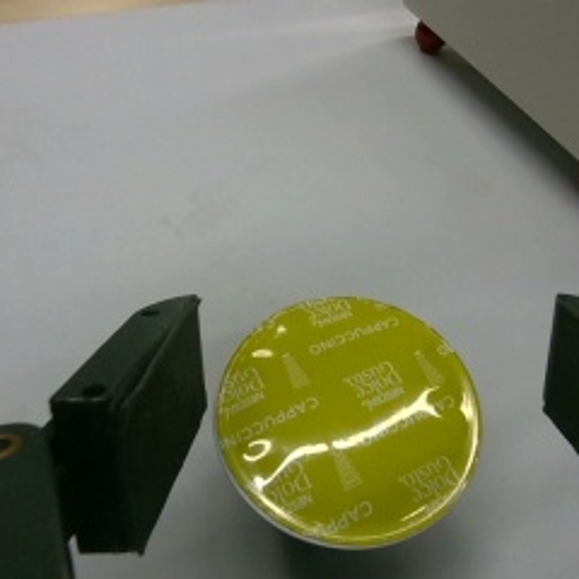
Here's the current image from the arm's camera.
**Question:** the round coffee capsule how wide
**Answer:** 5.2 centimeters, roughly.

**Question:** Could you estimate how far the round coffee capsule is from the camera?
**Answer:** Close to 10.2 centimeters.

